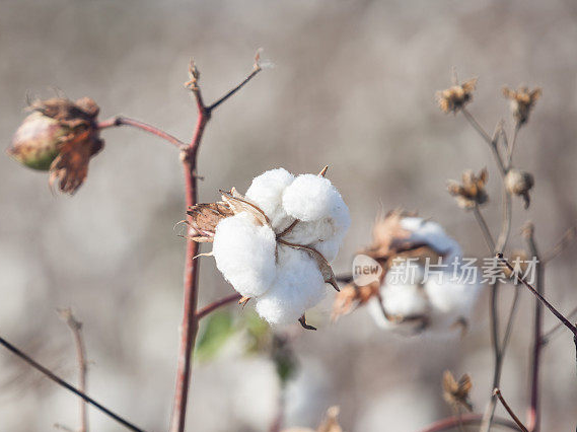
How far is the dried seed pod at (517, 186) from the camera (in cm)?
241.6
